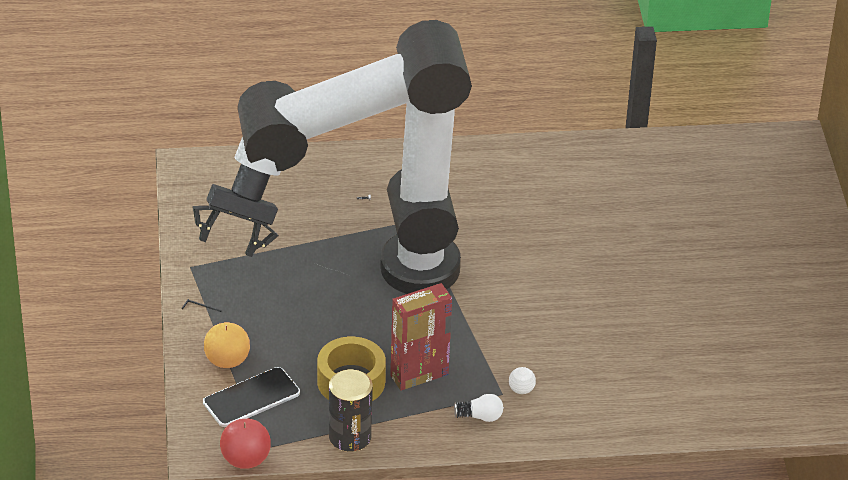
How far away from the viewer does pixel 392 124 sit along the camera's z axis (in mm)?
5892

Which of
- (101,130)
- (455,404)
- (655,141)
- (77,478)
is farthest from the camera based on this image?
(101,130)

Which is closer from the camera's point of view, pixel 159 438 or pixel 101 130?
pixel 159 438

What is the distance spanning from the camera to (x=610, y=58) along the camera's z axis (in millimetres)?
6084

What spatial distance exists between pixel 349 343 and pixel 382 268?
0.213m

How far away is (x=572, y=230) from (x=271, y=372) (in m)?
0.611

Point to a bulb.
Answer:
[480, 408]

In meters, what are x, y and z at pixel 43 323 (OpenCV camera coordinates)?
(-0.768, 0.168, 5.404)

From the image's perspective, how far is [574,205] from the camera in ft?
15.033

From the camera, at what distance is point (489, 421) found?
4187 mm

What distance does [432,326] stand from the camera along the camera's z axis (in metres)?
4.179

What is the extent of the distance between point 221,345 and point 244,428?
7.70 inches

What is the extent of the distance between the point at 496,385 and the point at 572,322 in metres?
0.195

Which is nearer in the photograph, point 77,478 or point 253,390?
point 253,390

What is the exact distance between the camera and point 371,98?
417.9 cm

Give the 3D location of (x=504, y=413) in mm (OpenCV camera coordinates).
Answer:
(127, 273, 4215)

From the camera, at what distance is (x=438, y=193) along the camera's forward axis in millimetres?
4296

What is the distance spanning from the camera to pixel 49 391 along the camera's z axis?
526.5cm
